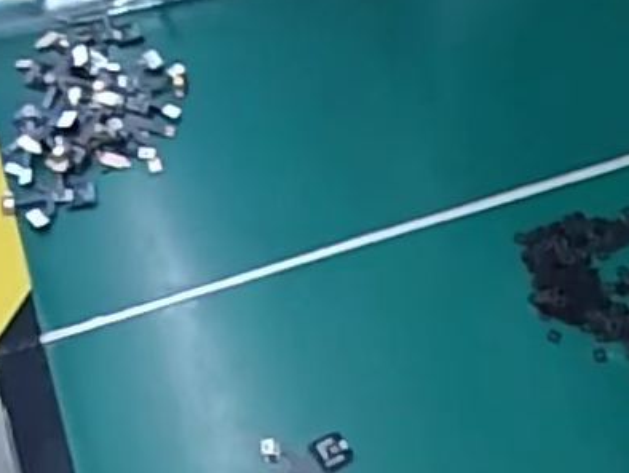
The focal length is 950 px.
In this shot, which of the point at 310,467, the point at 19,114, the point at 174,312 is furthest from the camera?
the point at 19,114

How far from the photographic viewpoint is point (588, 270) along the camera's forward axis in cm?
34.3

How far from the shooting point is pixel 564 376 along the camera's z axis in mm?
324

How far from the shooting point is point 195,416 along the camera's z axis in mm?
314

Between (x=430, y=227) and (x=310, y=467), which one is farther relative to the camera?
(x=430, y=227)

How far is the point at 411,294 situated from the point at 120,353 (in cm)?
10.4

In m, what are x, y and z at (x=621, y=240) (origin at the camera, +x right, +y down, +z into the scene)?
(0.111, 0.002, 0.354)

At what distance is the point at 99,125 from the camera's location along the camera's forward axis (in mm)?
374

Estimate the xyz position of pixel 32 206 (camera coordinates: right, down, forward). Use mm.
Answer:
(-107, -11, 356)

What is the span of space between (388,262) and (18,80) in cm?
17.3

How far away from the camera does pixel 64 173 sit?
1.194 ft

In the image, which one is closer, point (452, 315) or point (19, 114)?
point (452, 315)

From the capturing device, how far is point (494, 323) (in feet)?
1.092

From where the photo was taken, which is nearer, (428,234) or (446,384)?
(446,384)

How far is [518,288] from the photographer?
340mm

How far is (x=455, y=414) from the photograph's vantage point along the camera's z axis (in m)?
0.317

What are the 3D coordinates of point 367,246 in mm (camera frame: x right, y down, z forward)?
(19, 4, 351)

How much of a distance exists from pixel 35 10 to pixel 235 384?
7.61 inches

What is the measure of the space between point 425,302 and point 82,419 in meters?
0.125

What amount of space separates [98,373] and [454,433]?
122 millimetres

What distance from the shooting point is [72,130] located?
374mm

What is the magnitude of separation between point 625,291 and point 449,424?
0.080 m

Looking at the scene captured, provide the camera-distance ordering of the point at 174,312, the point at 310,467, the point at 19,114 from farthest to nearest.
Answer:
the point at 19,114, the point at 174,312, the point at 310,467
